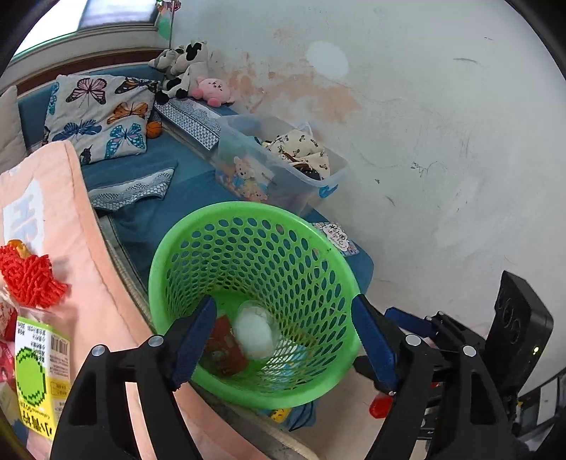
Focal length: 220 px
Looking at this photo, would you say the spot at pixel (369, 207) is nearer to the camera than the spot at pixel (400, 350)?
Nope

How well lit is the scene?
The scene is well lit by what looks like daylight, with most things clearly visible.

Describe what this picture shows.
A black gripper reaches over a round green perforated basket holding a couple of items, with colorful packages on a light-colored surface to the left and a patterned pillow, plush toys and a clear plastic bin behind.

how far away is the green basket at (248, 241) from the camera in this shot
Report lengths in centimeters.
35.4

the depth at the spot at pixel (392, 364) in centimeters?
6.4

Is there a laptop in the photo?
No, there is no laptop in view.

